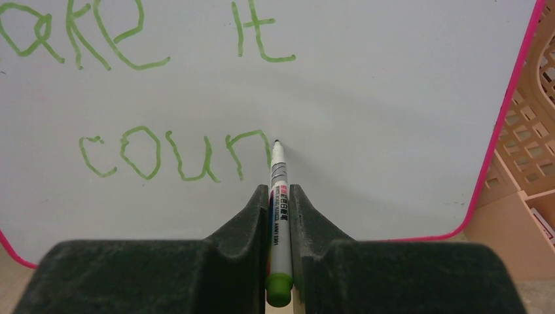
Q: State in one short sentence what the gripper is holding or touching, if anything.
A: The gripper is holding a white marker with a green end.
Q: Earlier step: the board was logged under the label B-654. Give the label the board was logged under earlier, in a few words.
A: Label B-654
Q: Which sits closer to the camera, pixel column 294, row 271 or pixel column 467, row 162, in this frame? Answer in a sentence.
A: That would be pixel column 294, row 271.
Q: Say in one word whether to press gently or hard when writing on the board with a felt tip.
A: Gently
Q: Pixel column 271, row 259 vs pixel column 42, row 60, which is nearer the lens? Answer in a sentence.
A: Pixel column 271, row 259 is in front.
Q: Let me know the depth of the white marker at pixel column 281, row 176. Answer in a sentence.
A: That's 6 in.
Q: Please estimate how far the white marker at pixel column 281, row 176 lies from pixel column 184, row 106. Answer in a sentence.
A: I'd say 4 in.
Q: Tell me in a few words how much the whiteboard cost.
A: Can't tell from the photo.
